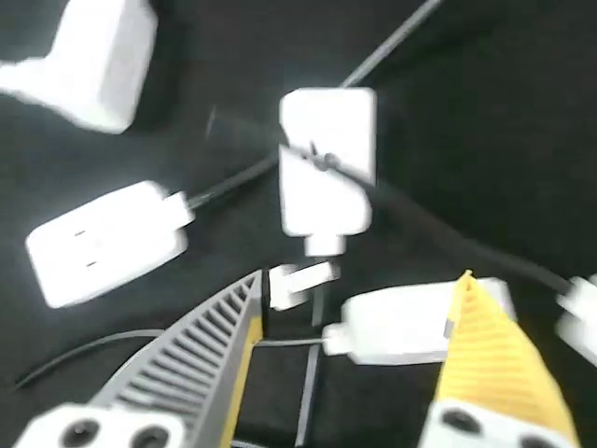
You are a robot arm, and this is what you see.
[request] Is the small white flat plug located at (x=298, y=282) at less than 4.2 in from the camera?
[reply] no
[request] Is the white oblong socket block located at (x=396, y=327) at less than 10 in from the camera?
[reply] yes
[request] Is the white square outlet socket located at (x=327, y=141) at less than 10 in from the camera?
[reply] yes
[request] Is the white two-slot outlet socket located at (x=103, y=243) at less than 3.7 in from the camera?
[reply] no
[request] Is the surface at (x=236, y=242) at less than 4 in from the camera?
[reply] no
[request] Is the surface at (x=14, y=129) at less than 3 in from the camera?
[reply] no
